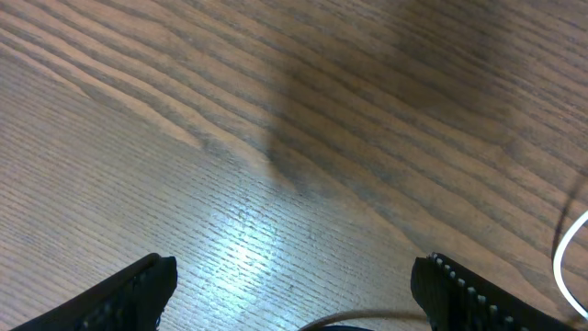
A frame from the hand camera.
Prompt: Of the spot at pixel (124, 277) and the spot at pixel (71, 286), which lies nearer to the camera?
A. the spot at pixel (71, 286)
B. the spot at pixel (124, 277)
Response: B.

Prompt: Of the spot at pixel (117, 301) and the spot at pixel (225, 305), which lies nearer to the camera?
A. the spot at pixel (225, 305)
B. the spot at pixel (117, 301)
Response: B.

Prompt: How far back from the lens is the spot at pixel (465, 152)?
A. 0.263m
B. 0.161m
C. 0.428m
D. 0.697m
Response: B.

